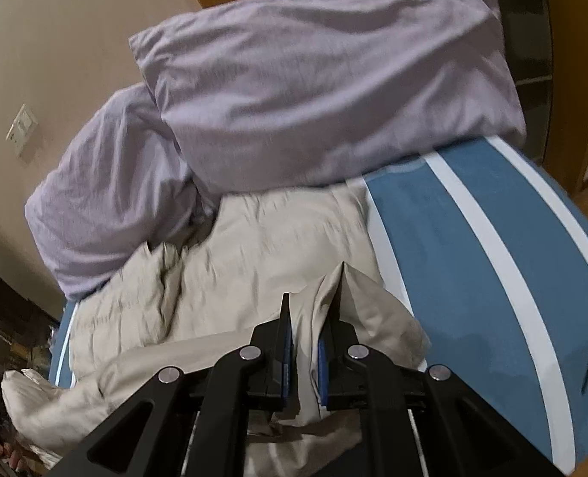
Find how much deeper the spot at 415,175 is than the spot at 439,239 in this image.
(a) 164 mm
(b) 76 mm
b
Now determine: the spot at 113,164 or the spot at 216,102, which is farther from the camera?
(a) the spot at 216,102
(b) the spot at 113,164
b
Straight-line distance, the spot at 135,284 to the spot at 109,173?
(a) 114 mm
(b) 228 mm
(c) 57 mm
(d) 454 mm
b
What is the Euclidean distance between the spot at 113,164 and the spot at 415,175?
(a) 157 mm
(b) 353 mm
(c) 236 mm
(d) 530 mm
d
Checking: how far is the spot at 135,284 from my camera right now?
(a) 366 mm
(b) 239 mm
a
